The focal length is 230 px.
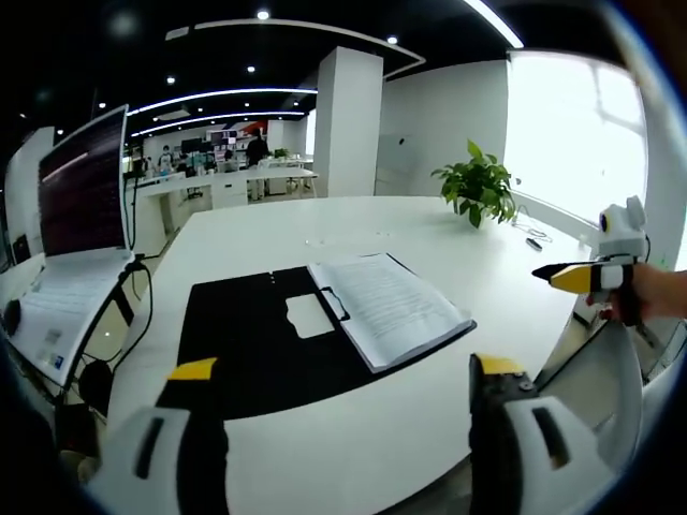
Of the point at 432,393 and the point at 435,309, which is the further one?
the point at 435,309

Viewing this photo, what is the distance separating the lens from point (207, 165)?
4122mm

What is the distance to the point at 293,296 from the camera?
413 millimetres

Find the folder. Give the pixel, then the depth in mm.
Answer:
(242, 343), 297 mm

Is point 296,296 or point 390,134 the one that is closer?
point 296,296

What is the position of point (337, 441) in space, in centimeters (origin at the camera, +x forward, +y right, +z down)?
(18.2, -0.9, 19.7)

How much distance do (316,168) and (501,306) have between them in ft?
10.228

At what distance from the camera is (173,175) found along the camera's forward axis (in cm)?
369.5

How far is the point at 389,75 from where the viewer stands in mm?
3061

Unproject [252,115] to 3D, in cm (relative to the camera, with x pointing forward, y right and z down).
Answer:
(550.7, -285.9, -437.7)

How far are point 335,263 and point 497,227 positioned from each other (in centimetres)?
93.1

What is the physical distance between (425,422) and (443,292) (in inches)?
11.73

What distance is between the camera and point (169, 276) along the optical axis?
0.435 m

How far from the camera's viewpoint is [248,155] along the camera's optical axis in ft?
12.584

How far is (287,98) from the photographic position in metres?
5.071

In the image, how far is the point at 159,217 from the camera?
78.09 inches

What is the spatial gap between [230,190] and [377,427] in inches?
94.03

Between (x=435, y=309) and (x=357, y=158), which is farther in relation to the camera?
(x=357, y=158)

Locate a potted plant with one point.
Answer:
(480, 188)
